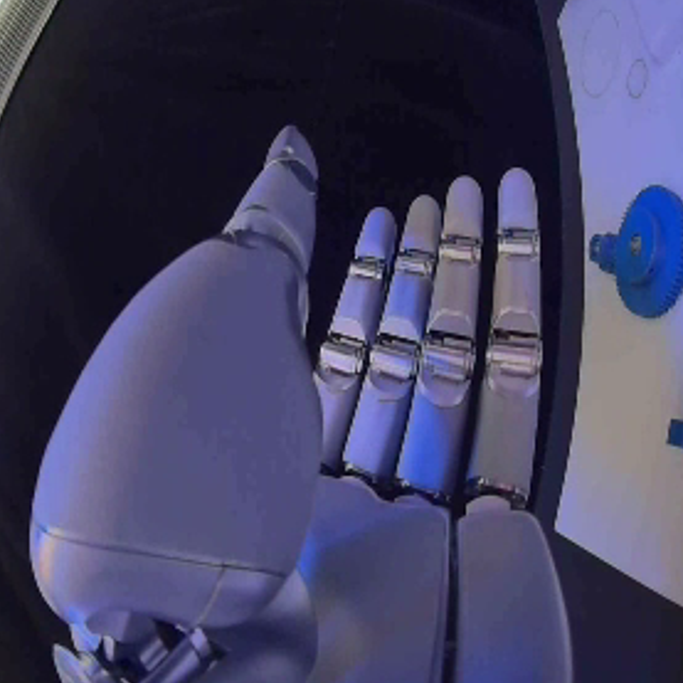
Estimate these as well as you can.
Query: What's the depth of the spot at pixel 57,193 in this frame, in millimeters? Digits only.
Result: 573
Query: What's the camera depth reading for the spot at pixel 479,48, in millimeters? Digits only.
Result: 542
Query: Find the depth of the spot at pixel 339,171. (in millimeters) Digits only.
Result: 533
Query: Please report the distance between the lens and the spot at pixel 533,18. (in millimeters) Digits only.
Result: 548
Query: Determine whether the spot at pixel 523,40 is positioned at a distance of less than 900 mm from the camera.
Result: yes
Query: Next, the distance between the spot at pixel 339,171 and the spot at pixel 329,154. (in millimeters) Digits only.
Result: 32
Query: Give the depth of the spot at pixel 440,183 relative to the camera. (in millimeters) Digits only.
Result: 523
